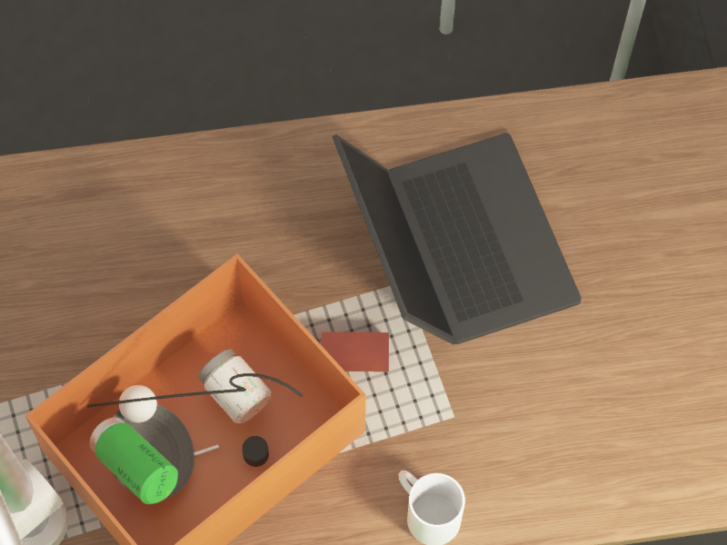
The ball at <137, 408> has a depth from the camera of 2.68 metres.
Of the two, the block at <358, 350> and the surface at <460, 78>, the one nearest the camera is the block at <358, 350>.
Judging by eye, the mug at <433, 507> is 2.75 metres from the camera.
The picture puts the surface at <412, 259> at a depth of 2.84 metres.
